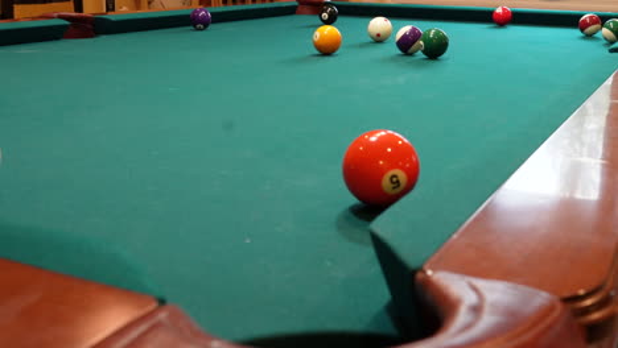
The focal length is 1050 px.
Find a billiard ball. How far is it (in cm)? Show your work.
Position in the image: (380, 168)
Endpoints: (353, 194), (408, 141)
Apparent span = sqrt((408 - 353)**2 + (194 - 141)**2) = 76 px
Real span ~ 5.7 cm
Depth = focal length * real span / apparent span = 1050 * 5.7 / 76 = 78.8 cm
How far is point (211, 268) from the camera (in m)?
0.669
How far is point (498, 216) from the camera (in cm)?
62.0
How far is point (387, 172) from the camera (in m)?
0.776
